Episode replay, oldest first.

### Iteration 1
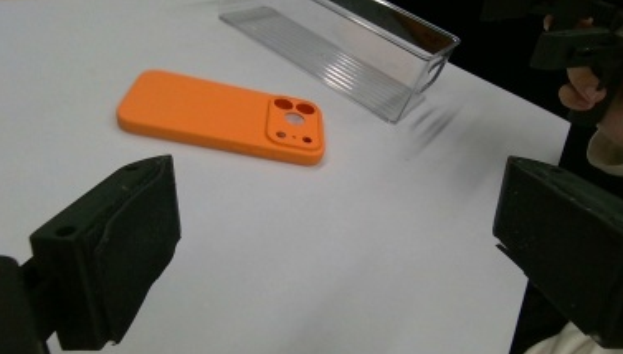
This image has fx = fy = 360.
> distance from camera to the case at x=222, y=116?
About 10.7 in
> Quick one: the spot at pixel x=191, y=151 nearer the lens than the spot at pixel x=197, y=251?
No
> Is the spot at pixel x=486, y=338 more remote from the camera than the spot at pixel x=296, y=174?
No
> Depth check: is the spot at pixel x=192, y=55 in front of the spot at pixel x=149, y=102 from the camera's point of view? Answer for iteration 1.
No
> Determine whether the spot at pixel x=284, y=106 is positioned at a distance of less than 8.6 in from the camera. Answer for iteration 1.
No

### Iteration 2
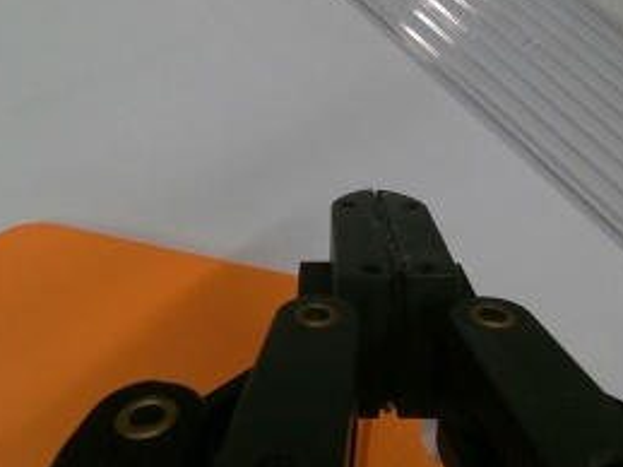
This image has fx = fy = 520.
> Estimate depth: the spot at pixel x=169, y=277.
About 5.5 in

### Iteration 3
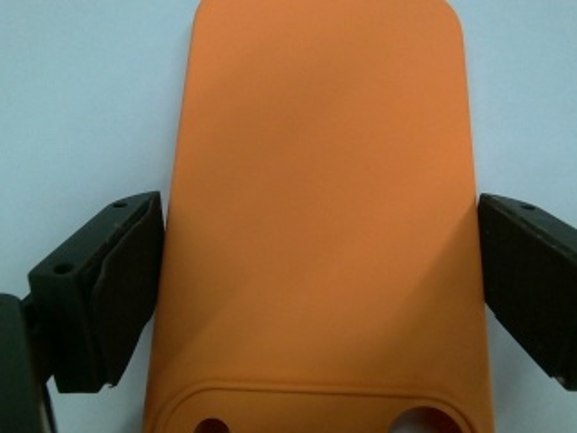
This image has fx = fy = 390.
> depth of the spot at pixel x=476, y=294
About 3.3 in
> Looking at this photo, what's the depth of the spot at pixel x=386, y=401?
About 3.1 in
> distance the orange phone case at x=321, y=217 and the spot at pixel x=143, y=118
About 2.4 in

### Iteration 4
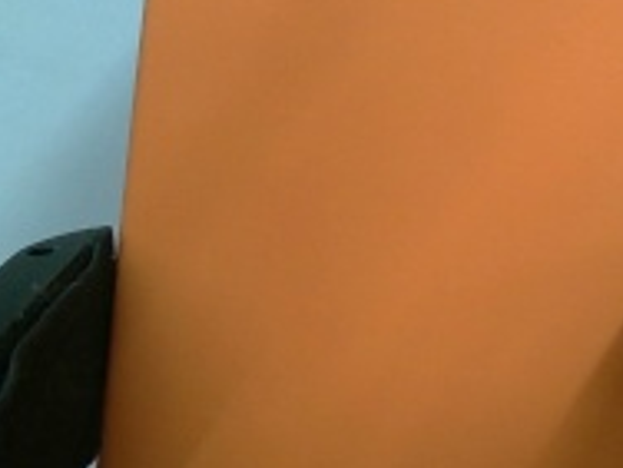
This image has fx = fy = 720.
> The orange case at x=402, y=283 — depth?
About 3.3 in
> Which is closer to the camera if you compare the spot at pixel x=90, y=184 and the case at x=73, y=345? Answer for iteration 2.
The case at x=73, y=345
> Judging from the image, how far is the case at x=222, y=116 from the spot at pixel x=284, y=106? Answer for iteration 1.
About 2.4 in
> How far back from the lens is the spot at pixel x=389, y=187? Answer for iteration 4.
About 3.4 in
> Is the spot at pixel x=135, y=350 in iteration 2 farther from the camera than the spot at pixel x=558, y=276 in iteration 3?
Yes
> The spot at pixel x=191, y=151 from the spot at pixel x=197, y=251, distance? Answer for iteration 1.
About 3.3 in
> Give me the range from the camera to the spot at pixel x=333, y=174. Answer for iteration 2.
About 6.8 in
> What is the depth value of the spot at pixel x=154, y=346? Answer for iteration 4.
About 3.3 in
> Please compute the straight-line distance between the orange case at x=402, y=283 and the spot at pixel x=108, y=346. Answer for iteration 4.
About 1.4 in
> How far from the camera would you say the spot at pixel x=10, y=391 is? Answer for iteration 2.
About 4.9 in
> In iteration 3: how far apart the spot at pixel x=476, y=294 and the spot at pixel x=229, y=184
About 2.3 in
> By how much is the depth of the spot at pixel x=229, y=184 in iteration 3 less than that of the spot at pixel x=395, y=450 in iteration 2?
1.5 in
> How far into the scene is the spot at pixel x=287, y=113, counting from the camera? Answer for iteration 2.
About 7.2 in
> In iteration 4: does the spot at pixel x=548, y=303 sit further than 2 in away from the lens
Yes
